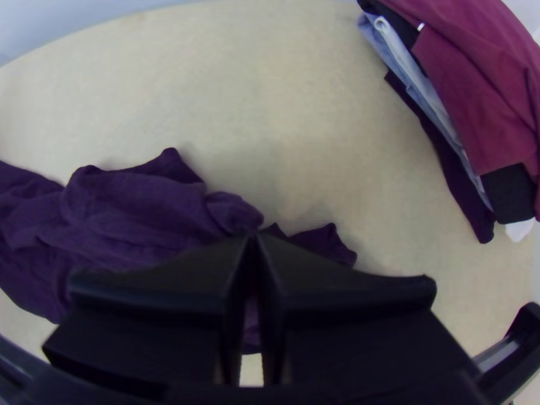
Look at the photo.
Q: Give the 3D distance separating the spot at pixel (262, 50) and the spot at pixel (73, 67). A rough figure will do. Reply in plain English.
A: Somewhere around 28 cm.
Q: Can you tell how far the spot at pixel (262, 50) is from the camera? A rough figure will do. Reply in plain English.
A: The camera is 26 cm from the spot at pixel (262, 50).
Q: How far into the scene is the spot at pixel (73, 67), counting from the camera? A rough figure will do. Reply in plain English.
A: It's roughly 25 cm from the lens.
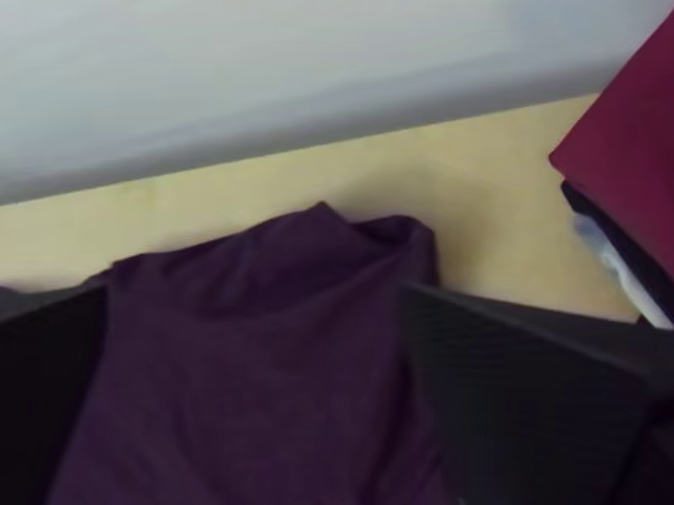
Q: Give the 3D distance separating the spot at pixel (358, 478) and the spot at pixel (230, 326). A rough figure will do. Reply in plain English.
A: Somewhere around 12 cm.
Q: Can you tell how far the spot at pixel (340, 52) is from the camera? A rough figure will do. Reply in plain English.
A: The camera is 34 cm from the spot at pixel (340, 52).
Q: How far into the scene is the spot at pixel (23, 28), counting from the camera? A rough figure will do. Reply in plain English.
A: It's roughly 28 cm from the lens.
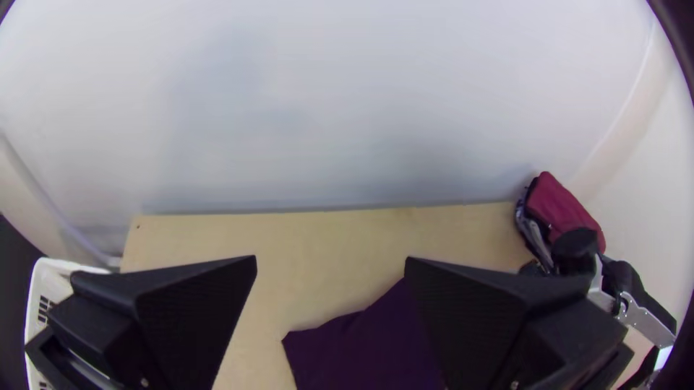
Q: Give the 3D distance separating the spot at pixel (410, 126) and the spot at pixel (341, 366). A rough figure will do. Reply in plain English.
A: Somewhere around 42 cm.
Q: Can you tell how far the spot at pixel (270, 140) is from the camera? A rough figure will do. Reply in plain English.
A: The camera is 40 cm from the spot at pixel (270, 140).
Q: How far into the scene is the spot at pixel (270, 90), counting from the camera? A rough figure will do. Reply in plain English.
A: It's roughly 33 cm from the lens.
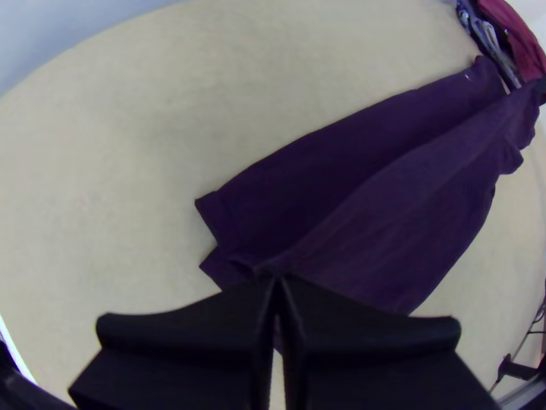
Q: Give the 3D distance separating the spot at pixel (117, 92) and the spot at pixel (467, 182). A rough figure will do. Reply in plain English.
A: Somewhere around 40 cm.
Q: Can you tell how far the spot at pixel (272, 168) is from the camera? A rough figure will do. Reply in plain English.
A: The camera is 22 cm from the spot at pixel (272, 168).
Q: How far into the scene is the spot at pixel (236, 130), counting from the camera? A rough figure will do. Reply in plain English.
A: It's roughly 22 cm from the lens.
